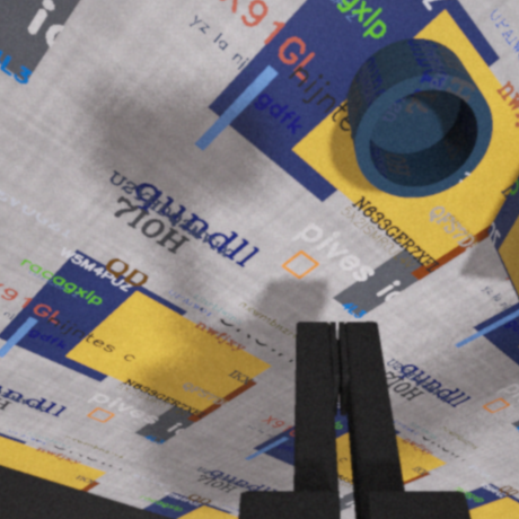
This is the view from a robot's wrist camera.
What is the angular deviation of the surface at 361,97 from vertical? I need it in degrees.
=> approximately 0 deg
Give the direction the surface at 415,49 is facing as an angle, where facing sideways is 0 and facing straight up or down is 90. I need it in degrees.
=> approximately 0 deg
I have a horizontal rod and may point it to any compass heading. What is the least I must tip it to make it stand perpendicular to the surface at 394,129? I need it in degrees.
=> approximately 90 deg
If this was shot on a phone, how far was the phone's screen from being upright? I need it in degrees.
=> approximately 48 deg
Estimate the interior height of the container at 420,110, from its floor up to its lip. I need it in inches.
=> approximately 0.8 inches
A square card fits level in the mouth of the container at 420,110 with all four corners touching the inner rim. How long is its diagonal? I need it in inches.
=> approximately 1.2 inches
